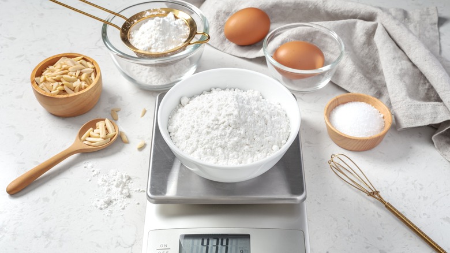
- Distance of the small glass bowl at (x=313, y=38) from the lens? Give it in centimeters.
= 76.8
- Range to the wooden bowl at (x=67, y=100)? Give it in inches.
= 26.2
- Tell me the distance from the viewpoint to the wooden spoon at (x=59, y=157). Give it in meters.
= 0.641
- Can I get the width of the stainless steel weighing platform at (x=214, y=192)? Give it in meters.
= 0.154
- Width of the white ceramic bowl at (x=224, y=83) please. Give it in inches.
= 5.7
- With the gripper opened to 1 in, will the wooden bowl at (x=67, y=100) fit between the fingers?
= nope
